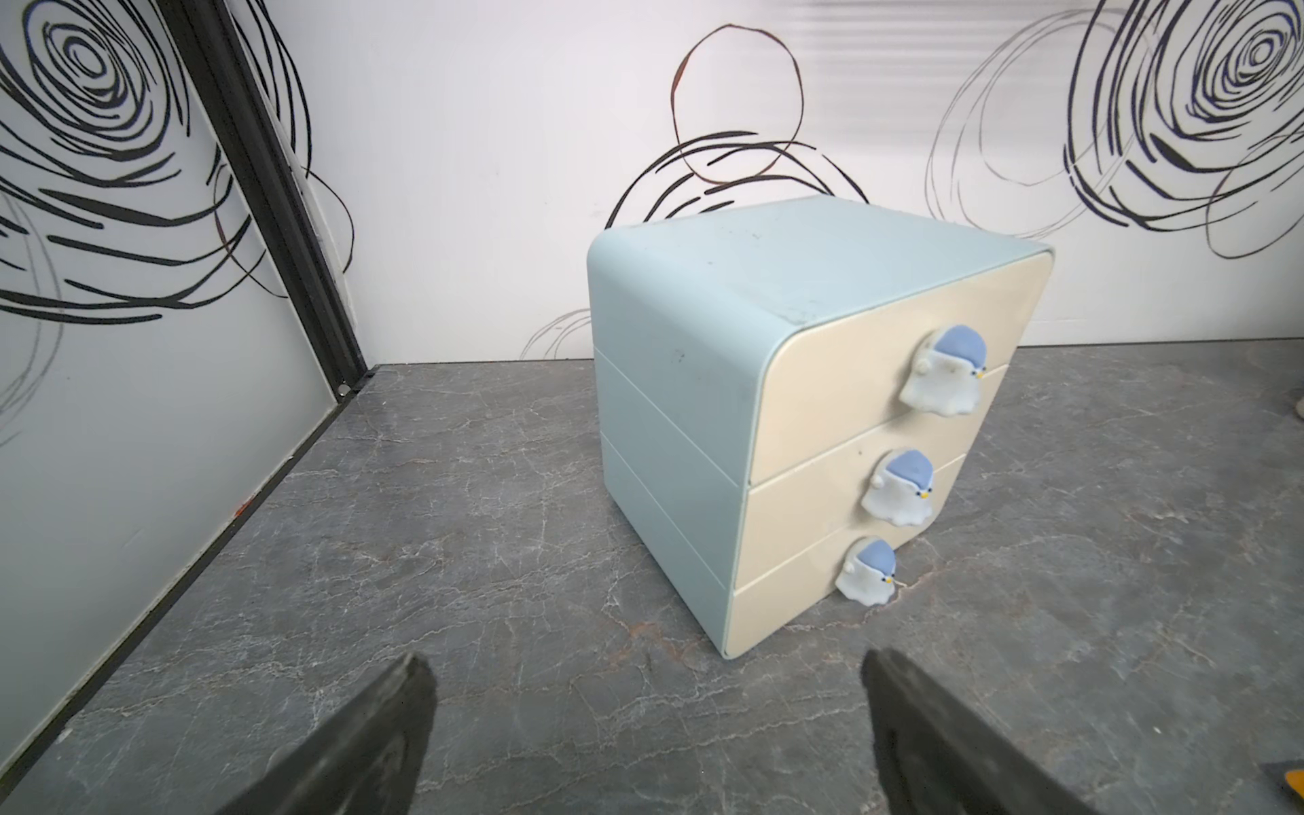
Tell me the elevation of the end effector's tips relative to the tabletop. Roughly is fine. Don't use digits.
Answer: Five inches
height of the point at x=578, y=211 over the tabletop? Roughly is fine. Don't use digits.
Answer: Five inches
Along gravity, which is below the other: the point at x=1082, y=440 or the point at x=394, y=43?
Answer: The point at x=1082, y=440
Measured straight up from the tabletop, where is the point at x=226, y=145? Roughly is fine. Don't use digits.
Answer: Seven inches
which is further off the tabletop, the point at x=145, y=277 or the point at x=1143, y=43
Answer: The point at x=1143, y=43
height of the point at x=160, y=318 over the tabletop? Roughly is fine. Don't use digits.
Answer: Four inches
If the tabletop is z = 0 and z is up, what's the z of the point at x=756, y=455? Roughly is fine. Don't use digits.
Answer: Five inches
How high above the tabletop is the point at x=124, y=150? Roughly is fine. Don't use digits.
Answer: Eight inches
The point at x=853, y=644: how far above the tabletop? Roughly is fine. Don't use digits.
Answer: Zero inches
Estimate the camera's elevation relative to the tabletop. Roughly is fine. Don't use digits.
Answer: Nine inches
